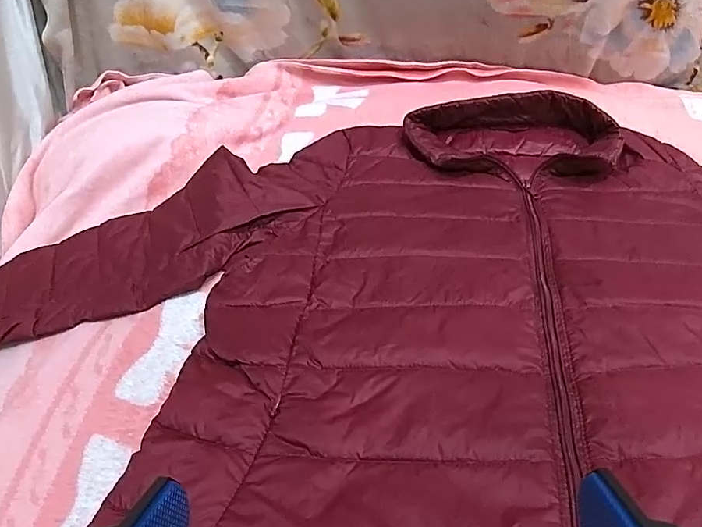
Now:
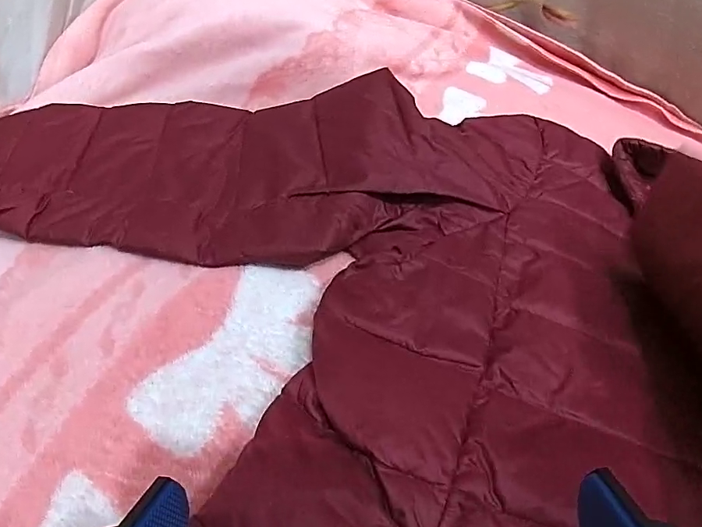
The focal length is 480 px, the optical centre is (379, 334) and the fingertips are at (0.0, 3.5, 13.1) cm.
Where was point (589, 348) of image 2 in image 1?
[384, 263]
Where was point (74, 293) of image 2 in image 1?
[72, 353]
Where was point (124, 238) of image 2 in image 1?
[93, 314]
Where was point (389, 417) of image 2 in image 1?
[248, 342]
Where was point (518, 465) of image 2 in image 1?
[327, 340]
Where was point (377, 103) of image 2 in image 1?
[220, 173]
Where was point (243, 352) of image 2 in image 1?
[172, 344]
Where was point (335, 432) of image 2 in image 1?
[220, 359]
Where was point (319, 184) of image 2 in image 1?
[196, 239]
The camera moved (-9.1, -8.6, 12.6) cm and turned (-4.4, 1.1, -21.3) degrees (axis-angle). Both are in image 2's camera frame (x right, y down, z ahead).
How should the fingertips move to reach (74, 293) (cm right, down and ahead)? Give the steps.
Same point in image 1: (72, 353)
Lens distortion: too large to triangulate
Estimated depth ~ 21.5 cm
Right of the camera ~ -16.1 cm
Down from the camera ~ -2.2 cm
From the fingertips = (right, down, depth) - fingertips = (-16.1, -2.2, 21.5) - (0.0, 3.5, 13.1) = (-16.1, -5.7, 8.4) cm
Between the fingers? no
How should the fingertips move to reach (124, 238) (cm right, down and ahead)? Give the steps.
Same point in image 1: (93, 314)
Lens distortion: too large to triangulate
Estimated depth ~ 23.9 cm
Right of the camera ~ -14.4 cm
Down from the camera ~ -5.4 cm
From the fingertips = (right, down, depth) - fingertips = (-14.4, -5.4, 23.9) - (0.0, 3.5, 13.1) = (-14.4, -8.9, 10.8) cm
Between the fingers? no
